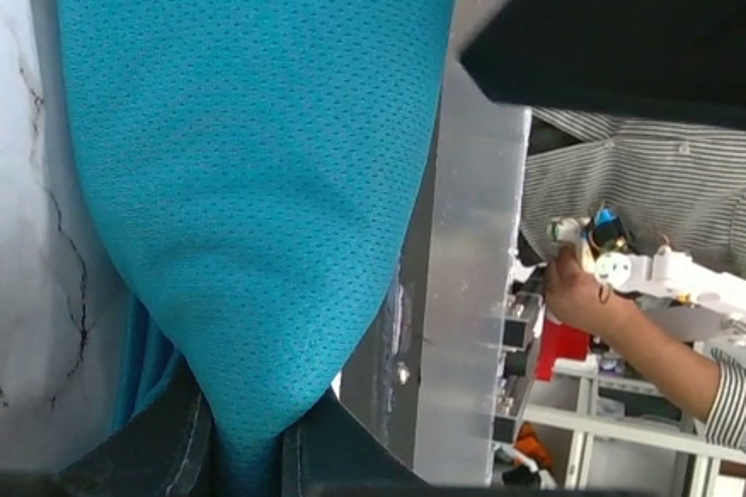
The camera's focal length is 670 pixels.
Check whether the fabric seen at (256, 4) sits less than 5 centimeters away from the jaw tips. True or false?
false
